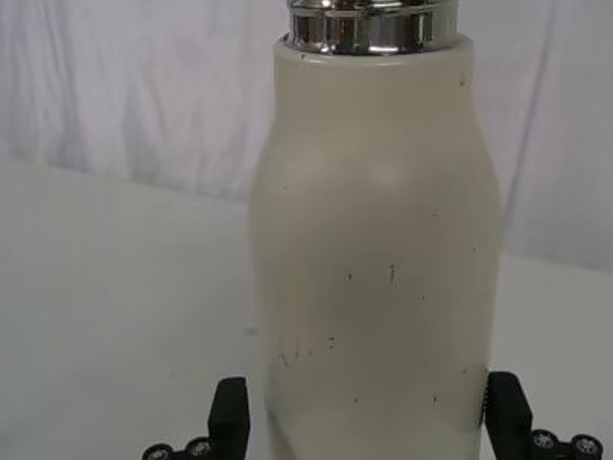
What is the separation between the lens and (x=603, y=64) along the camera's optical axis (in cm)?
42.5

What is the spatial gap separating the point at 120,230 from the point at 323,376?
0.42 meters

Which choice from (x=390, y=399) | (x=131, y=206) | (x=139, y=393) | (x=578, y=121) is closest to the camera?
(x=390, y=399)

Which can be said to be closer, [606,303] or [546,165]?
[606,303]

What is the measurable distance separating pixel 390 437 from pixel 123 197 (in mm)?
511

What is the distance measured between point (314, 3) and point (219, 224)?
0.43m

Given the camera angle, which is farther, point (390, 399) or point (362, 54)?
point (390, 399)

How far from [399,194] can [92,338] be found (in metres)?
0.32

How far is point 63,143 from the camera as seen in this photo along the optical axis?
2.461 feet

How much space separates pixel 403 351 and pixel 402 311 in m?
0.01

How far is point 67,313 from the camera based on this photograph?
427 mm

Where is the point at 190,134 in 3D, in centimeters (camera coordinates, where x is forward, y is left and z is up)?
(64.4, 12.3, 10.2)

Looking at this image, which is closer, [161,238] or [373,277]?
[373,277]

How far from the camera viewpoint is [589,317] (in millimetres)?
384

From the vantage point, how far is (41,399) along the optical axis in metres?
0.35

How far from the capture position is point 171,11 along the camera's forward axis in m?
0.59

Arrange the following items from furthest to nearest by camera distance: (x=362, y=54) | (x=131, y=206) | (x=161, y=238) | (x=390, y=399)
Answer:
1. (x=131, y=206)
2. (x=161, y=238)
3. (x=390, y=399)
4. (x=362, y=54)

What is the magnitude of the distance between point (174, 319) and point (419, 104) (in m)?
0.32

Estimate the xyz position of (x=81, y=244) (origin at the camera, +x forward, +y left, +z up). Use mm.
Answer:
(521, 190, -12)

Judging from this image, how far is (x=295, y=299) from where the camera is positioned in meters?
0.15

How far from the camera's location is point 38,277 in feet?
1.55

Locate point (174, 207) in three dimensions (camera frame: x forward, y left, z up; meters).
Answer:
(0.585, 0.127, 0.022)

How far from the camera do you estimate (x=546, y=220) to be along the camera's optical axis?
49.3 cm
